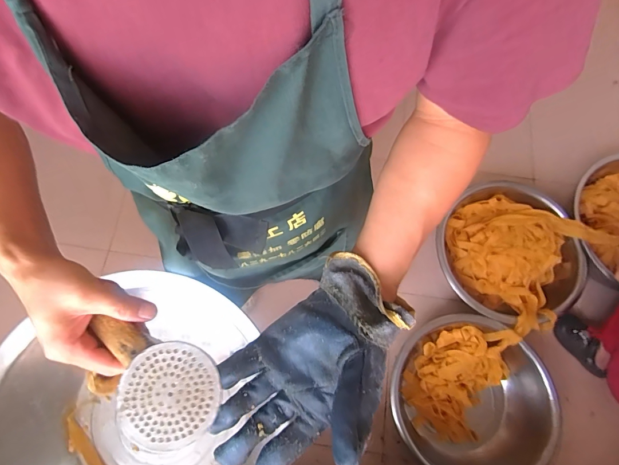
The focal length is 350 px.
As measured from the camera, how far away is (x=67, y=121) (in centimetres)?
26.0

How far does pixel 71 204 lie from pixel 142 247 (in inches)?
4.95

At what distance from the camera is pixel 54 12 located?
186mm

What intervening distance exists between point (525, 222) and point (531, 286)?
23.5 cm

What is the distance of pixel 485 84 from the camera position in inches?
10.83

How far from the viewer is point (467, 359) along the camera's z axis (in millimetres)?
1222

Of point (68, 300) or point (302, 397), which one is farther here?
point (302, 397)

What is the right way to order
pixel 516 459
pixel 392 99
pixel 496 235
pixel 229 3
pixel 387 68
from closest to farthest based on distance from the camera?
pixel 229 3 → pixel 387 68 → pixel 392 99 → pixel 516 459 → pixel 496 235

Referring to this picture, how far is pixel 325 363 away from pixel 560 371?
1.442 m

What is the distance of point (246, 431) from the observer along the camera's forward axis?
1.025 ft

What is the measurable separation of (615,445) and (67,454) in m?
1.695

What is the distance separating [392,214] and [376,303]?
0.093 meters

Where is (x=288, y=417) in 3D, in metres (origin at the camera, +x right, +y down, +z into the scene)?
(-0.021, 0.178, 0.325)

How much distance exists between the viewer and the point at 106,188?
1.875 feet

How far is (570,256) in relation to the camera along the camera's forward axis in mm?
1347

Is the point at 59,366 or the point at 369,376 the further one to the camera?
the point at 59,366

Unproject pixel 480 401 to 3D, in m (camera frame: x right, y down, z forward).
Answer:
(0.612, 0.608, 1.260)

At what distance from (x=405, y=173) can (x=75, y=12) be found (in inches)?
11.36

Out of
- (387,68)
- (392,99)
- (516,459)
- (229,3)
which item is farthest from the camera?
(516,459)

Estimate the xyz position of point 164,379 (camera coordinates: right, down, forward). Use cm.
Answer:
(-12.2, 12.3, 28.0)

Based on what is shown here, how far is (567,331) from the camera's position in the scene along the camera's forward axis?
4.510ft

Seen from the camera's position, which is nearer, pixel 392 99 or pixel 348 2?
pixel 348 2

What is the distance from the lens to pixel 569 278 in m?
1.365
